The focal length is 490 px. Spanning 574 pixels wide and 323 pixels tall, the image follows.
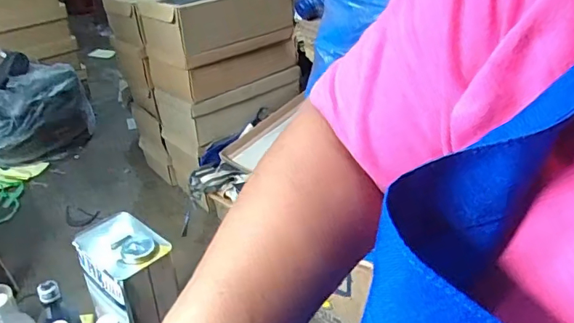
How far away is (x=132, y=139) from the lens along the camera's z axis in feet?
5.203

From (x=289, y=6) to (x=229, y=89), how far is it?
0.766 ft

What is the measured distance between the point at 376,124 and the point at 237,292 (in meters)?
0.114

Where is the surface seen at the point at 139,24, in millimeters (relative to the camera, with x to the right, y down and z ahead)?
(-326, -302, 1067)

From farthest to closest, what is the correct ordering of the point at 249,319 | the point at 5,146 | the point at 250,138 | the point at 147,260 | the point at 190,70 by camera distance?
the point at 5,146 > the point at 250,138 > the point at 190,70 > the point at 147,260 > the point at 249,319

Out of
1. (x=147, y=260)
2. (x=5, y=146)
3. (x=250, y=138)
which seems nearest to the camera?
(x=147, y=260)

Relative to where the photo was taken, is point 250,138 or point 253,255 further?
point 250,138

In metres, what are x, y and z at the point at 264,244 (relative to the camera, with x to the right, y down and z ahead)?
(-0.012, 0.044, 0.261)

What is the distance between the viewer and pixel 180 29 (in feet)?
3.179

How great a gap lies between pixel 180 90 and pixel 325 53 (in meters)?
0.385

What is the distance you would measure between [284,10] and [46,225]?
2.689ft

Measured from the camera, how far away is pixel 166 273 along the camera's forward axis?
102.5 cm

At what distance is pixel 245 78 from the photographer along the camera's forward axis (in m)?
1.136

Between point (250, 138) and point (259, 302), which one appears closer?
point (259, 302)

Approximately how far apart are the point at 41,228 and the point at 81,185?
7.07 inches

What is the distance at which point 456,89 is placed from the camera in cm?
21.8

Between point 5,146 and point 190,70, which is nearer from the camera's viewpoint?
point 190,70

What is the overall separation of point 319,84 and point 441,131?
0.107m

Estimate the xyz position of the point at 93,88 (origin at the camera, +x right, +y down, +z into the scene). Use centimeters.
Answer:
(-80.2, -30.3, 199.3)

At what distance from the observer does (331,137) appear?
294 mm

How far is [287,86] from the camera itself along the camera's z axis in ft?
3.993

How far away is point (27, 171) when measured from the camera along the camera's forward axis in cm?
139.2

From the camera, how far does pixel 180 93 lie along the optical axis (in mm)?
1088
